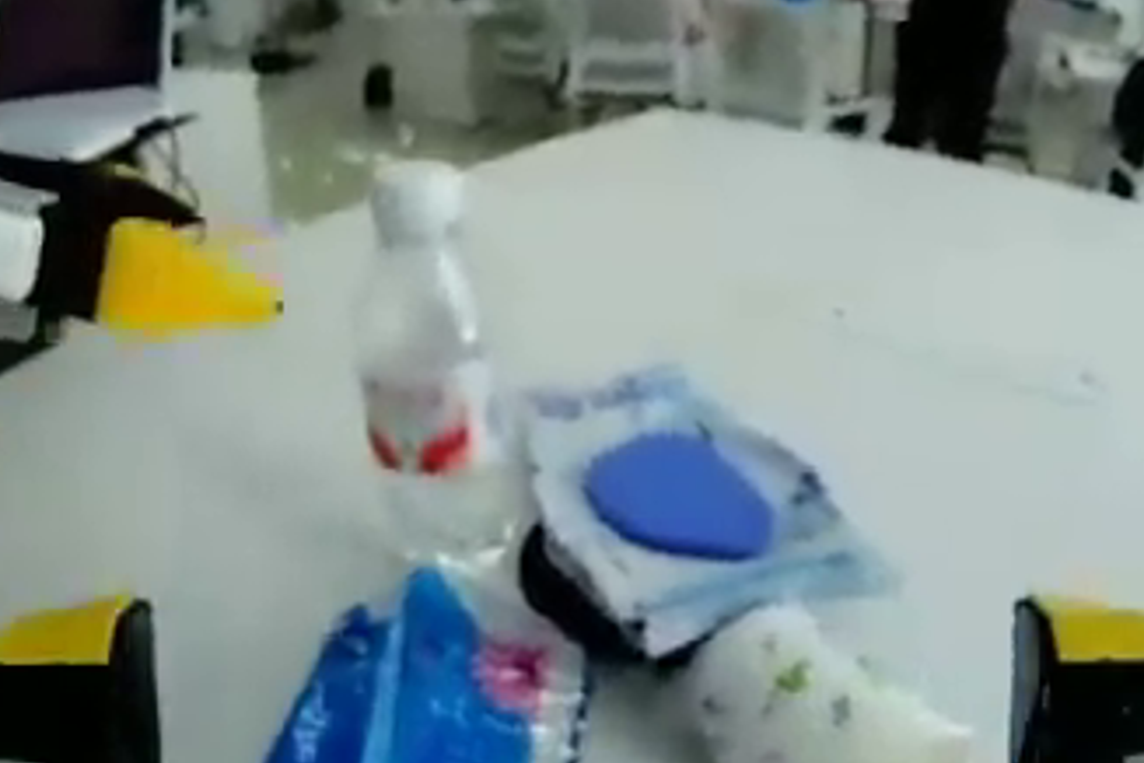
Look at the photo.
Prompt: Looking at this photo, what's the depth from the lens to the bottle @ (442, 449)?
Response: 10.6 in

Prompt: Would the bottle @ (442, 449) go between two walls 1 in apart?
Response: no

